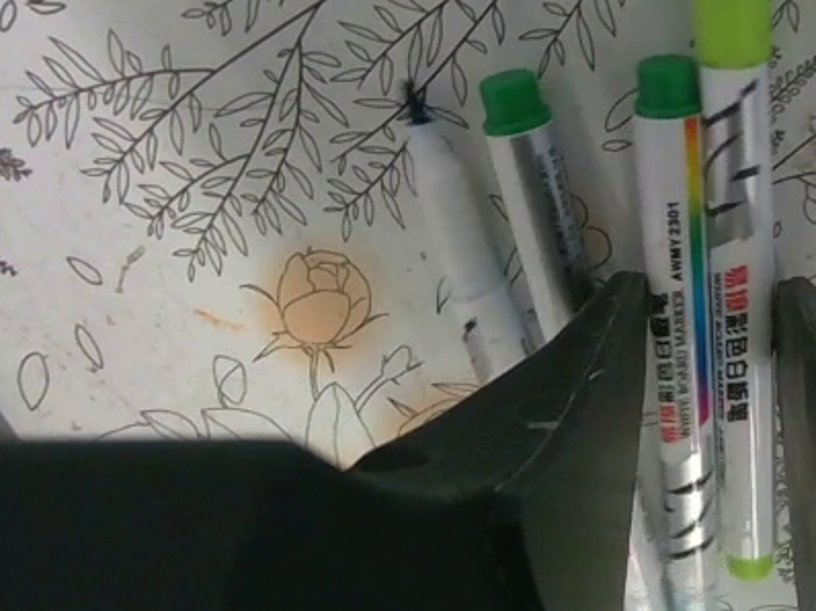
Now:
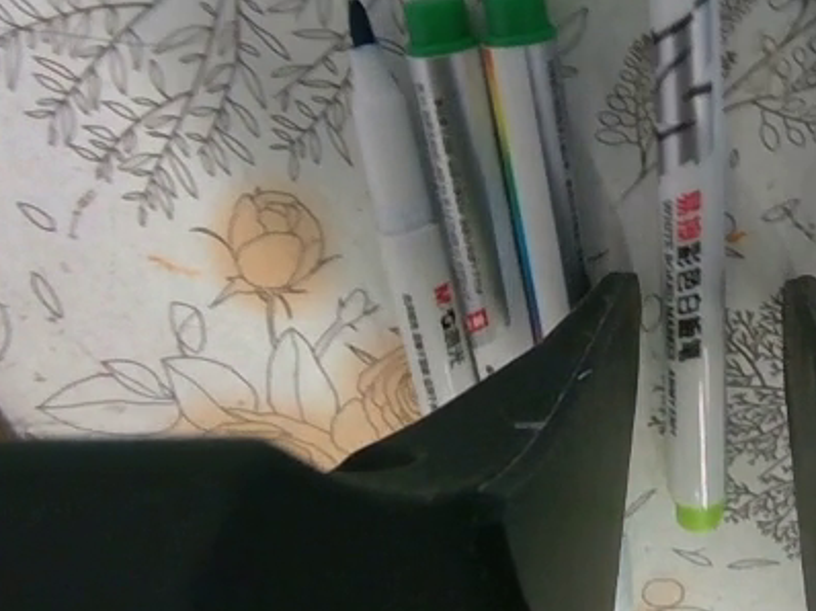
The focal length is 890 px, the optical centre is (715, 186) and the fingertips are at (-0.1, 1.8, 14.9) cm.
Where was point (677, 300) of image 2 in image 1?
[726, 365]
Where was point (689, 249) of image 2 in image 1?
[737, 318]
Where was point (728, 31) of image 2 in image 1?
[778, 112]
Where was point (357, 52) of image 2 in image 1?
[416, 121]
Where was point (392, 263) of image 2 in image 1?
[445, 326]
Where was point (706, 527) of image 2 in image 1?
[755, 576]
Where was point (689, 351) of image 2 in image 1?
[738, 413]
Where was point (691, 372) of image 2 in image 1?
[741, 432]
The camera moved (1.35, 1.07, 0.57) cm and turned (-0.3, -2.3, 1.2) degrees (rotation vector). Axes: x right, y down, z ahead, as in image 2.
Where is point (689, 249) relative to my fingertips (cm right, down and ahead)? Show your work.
In image 1: (737, 318)
Lens distortion: small
With the camera's turn undone = (737, 318) rotated by (0.3, 2.3, -1.2) degrees = (775, 313)
Parallax in x = 775 - 689 = 86 px
Pixels from centre = 775 - 715 = 60 px
Depth = (focal length * move right - pixels from centre * move ahead) / parallax = (890 * 1.35 - 60 * 0.57) / 86 = (1201.5 - 34.2) / 86 = 1167.3 / 86 = 13.6 cm
Right of the camera = (x - centre x) * depth / focal length = (689 - 715) * 13.6 / 890 = -0.4 cm
Down from the camera = (y - centre y) * depth / focal length = (249 - 186) * 13.6 / 890 = 1.0 cm
Offset = (right, down, depth) - fingertips = (-0.4, 1.0, 13.6) - (-0.1, 1.8, 14.9) = (-0.3, -0.8, -1.3) cm
Between the fingers? maybe
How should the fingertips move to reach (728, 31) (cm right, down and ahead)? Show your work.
In image 1: (778, 112)
Lens distortion: small
With the camera's turn undone = (778, 112) rotated by (0.3, 2.3, -1.2) degrees = (812, 105)
Parallax in x = 812 - 728 = 84 px
Pixels from centre = 812 - 715 = 97 px
Depth = (focal length * move right - pixels from centre * move ahead) / parallax = (890 * 1.35 - 97 * 0.57) / 84 = (1201.5 - 55.29) / 84 = 1146.21 / 84 = 13.6 cm
Right of the camera = (x - centre x) * depth / focal length = (728 - 715) * 13.6 / 890 = 0.2 cm
Down from the camera = (y - centre y) * depth / focal length = (31 - 186) * 13.6 / 890 = -2.4 cm
Offset = (right, down, depth) - fingertips = (0.2, -2.4, 13.6) - (-0.1, 1.8, 14.9) = (0.3, -4.2, -1.3) cm
Between the fingers? no
